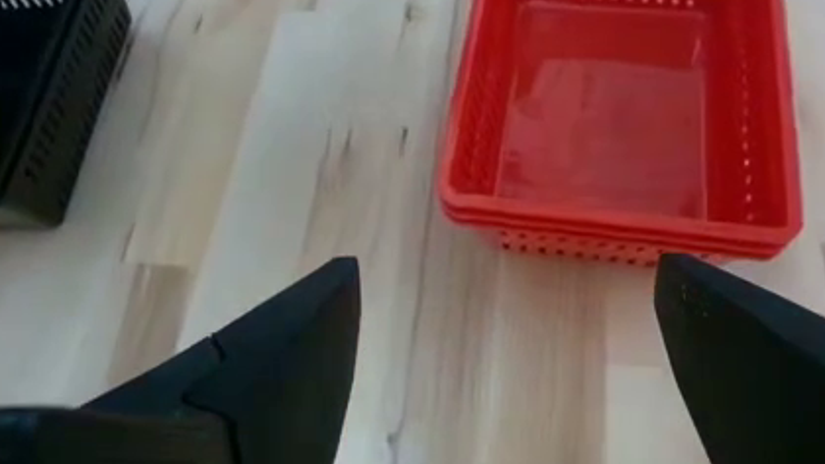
The red basket located at x=619, y=156 closer than 0.3 m to the fingertips?
Answer:
yes
What direction, left or right, puts the gripper in line with the black basket located at x=20, y=146?
Answer:
left
What's the forward offset of the black basket located at x=20, y=146 from the fingertips along the tool axis? I need it in meters.
Answer:
0.147 m
